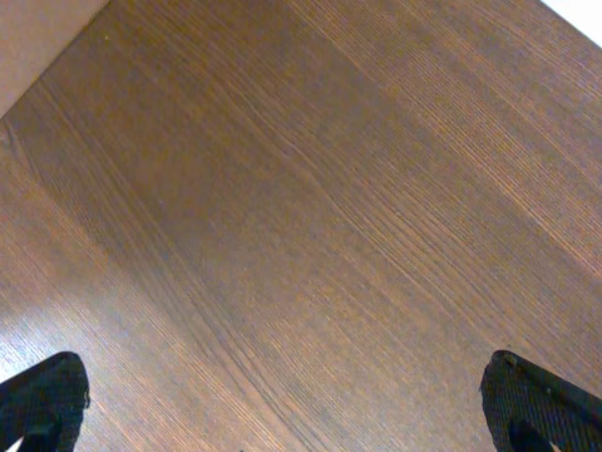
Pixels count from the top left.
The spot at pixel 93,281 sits 369 mm from the camera.
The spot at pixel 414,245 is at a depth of 353 mm.
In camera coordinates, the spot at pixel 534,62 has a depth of 360 mm.
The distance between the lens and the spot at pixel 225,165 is 370 mm.
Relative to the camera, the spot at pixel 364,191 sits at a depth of 360 mm.
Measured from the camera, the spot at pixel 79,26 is 389 mm away.
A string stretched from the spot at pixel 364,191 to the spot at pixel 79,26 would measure 319 mm.
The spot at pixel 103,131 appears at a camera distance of 381 mm.
